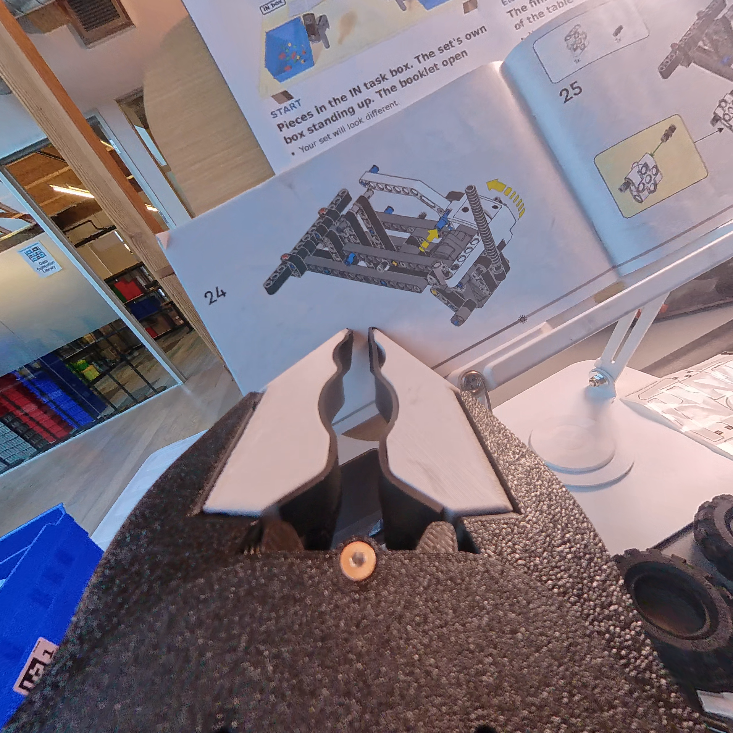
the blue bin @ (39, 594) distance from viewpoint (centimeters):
29.9
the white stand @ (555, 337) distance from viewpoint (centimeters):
14.1
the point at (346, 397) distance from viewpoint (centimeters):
14.9
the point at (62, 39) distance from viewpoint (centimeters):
238.2
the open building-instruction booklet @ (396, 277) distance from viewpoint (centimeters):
14.6
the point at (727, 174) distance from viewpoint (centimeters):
14.5
